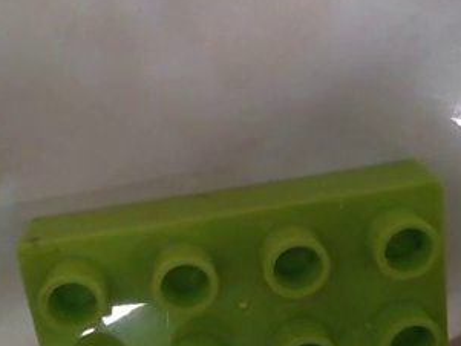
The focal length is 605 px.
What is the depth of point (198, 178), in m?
0.096
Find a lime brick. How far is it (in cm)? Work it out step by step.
Position in the image: (241, 290)
Endpoints: (33, 326), (446, 259)
Size in the image = √((446 - 33)² + (326 - 259)²) = 418 px
True size ≈ 6.3 cm
Distance = focal length · true size / size in the image = 605 · 6.3 / 418 = 9.1 cm
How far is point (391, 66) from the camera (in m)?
0.093
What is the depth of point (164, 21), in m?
0.089
